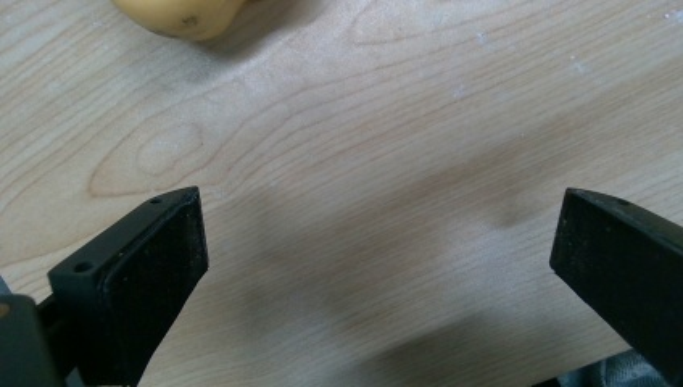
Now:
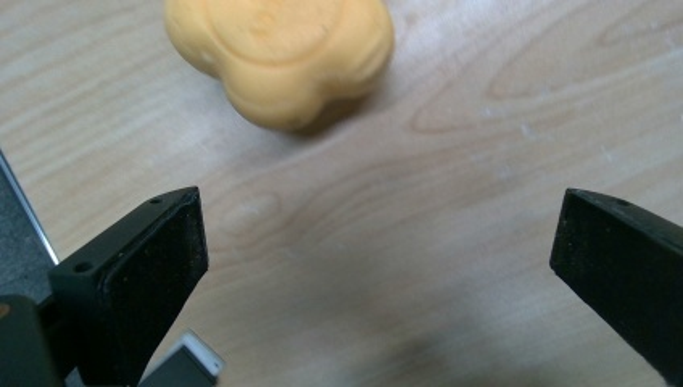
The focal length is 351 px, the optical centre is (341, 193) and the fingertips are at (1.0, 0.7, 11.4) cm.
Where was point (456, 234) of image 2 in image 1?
[402, 165]
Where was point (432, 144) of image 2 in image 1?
[374, 58]
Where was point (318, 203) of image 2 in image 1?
[244, 134]
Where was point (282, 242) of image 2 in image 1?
[207, 181]
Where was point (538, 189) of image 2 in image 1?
[498, 110]
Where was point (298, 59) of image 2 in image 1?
out of view
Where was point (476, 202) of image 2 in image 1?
[425, 127]
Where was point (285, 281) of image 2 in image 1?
[219, 232]
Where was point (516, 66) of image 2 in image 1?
out of view
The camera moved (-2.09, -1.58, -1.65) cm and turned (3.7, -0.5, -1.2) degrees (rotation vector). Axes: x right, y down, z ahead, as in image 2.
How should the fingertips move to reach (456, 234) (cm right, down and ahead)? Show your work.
Match in image 1: (402, 165)
Lens distortion: small
Corrected for the turn = (402, 165) rotated by (-3.7, 0.5, 1.2) degrees = (405, 189)
Shift in x = 405 - 456 = -51 px
Pixels from centre = 405 - 341 = 64 px
Depth = (focal length * move right - pixels from centre * move ahead) / shift = (351 * (-2.09) - 64 * (-1.65)) / (-51) = (-733.59 - (-105.6)) / (-51) = -627.99 / (-51) = 12.3 cm
Right of the camera = (x - centre x) * depth / focal length = (456 - 341) * 12.3 / 351 = 4.0 cm
Down from the camera = (y - centre y) * depth / focal length = (234 - 193) * 12.3 / 351 = 1.4 cm
From the fingertips = (right, down, depth) - fingertips = (4.0, 1.4, 12.3) - (1.0, 0.7, 11.4) = (3.0, 0.7, 0.9) cm
Between the fingers? maybe
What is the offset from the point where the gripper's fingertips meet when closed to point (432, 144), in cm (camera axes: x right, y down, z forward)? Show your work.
Match in image 1: (374, 58)
Lens distortion: small
Corrected for the turn = (374, 58) rotated by (-3.7, 0.5, 1.2) degrees = (379, 84)
Shift in y = 84 - 144 = -60 px
Pixels from centre = 84 - 193 = -109 px
Depth = (focal length * move down - pixels from centre * move ahead) / shift = (351 * (-1.58) - (-109) * (-1.65)) / (-60) = (-554.58 - 179.85) / (-60) = -734.43 / (-60) = 12.2 cm
Right of the camera = (x - centre x) * depth / focal length = (432 - 341) * 12.2 / 351 = 3.2 cm
Down from the camera = (y - centre y) * depth / focal length = (144 - 193) * 12.2 / 351 = -1.7 cm
From the fingertips = (right, down, depth) - fingertips = (3.2, -1.7, 12.2) - (1.0, 0.7, 11.4) = (2.2, -2.4, 0.8) cm
Between the fingers? no
